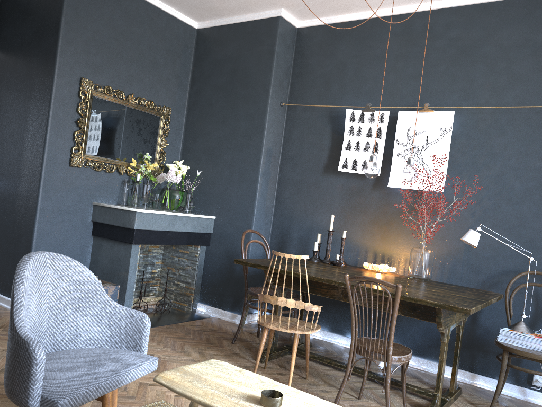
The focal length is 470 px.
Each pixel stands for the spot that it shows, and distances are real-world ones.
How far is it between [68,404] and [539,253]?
3.19 metres

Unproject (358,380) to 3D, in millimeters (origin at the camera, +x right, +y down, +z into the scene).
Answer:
(609, 1186, 3283)

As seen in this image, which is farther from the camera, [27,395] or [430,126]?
[430,126]

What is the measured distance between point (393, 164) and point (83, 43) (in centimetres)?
283

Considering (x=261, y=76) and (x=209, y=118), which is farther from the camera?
(x=209, y=118)

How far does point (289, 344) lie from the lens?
13.0 feet

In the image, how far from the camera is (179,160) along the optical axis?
508 cm

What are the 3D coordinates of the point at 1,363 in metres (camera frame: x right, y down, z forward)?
(-1.59, 0.90, 2.77)

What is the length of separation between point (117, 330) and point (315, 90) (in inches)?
125

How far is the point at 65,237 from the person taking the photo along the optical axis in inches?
161

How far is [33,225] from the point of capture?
3864mm

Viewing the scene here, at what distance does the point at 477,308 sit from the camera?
102 inches

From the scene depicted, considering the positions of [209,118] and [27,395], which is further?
[209,118]

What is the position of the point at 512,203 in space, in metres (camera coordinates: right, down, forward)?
(1.79, -0.05, 3.49)

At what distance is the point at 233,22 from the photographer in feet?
15.7

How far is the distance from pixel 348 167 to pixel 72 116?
2.42 m

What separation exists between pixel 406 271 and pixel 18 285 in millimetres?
3013

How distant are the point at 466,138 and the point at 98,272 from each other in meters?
3.34

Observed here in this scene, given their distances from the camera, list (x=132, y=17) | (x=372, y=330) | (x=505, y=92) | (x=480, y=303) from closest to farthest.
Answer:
1. (x=480, y=303)
2. (x=505, y=92)
3. (x=372, y=330)
4. (x=132, y=17)

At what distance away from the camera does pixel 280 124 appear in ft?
15.3

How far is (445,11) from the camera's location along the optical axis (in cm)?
388

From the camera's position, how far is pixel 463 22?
3.79 meters

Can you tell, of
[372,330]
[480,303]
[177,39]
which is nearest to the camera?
[480,303]
